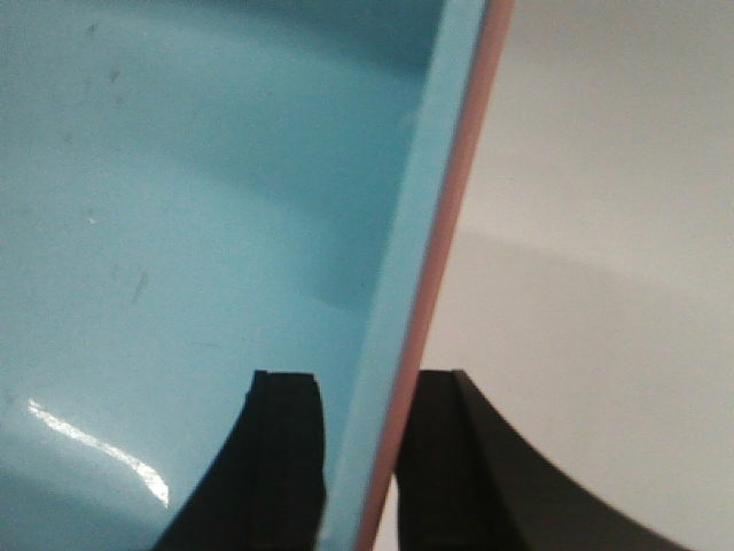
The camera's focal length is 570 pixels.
distance from camera to the spot at (608, 168)? Don't use digits.

three hundred seven millimetres

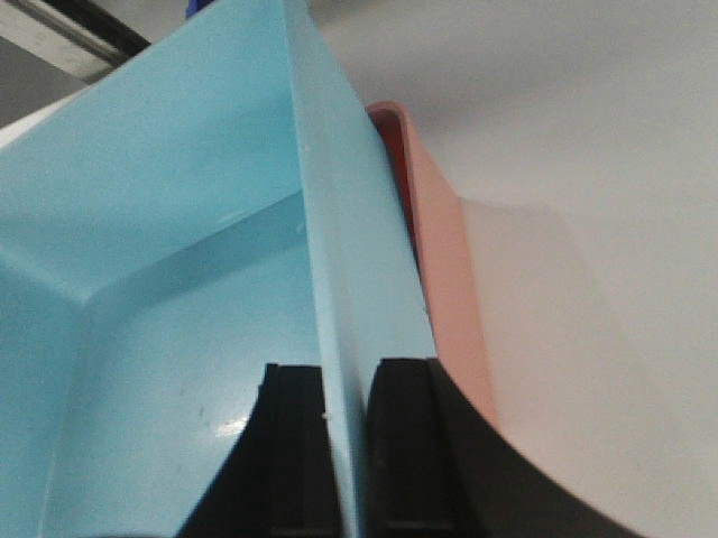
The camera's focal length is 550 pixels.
distance from camera to the spot at (106, 423)? Don't use digits.

three hundred ten millimetres

